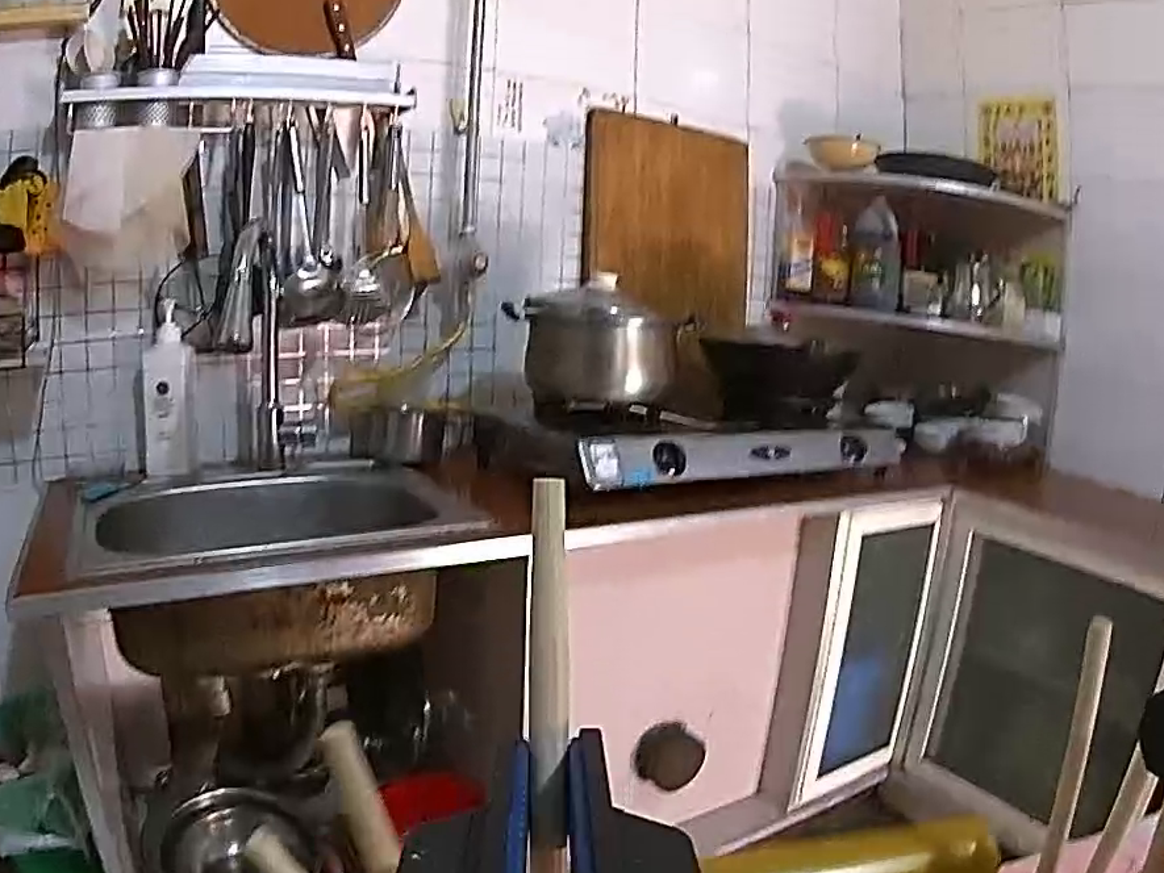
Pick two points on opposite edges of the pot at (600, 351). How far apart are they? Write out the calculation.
Real size ≈ 26.1 cm
Edge pixels: (524, 370), (683, 321)
Size in the image = √((683 - 524)² + (370 - 321)²) = 166 px
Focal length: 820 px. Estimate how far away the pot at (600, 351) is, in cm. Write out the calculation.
Distance from the camera = focal length · real size / size in the image = 820 · 26.1 / 166 = 128.9 cm
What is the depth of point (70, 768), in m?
0.99
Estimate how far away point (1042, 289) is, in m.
1.63
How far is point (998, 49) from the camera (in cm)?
160.6
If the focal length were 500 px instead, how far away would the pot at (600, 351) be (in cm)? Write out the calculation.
Distance from the camera = focal length · real size / size in the image = 500 · 26.1 / 166 = 78.6 cm
